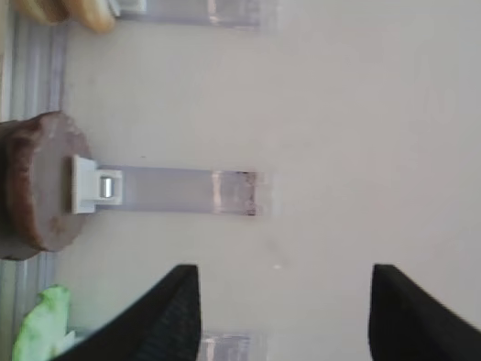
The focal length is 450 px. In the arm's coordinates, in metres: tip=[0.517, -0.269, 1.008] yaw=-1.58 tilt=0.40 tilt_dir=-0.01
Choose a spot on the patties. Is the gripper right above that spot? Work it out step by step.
Patties: at (40, 184)
Going straight down, the gripper lands at: (281, 239)
Gap right in the picture ≈ -0.139 m
Gap up in the picture ≈ 0.036 m
Picture right, in the arm's axes = (cos(yaw), sin(yaw)) = (cos(-1.58), sin(-1.58)) = (-0.009, -1.000)
Picture up, in the arm's axes = (-sin(yaw), cos(yaw)) = (1.000, -0.009)
Move = gap right × picture right + gap up × picture up = -0.139 × (-0.009, -1.000) + 0.036 × (1.000, -0.009) = (0.037, 0.139) m
Target = tip + move = (0.517, -0.269) + (0.037, 0.139) = (0.554, -0.130) m
Distance to move = √(0.037² + 0.139²) = 0.144 m
Lined up (within 0.02 m)? 0.144 ≥ 0.02, so no
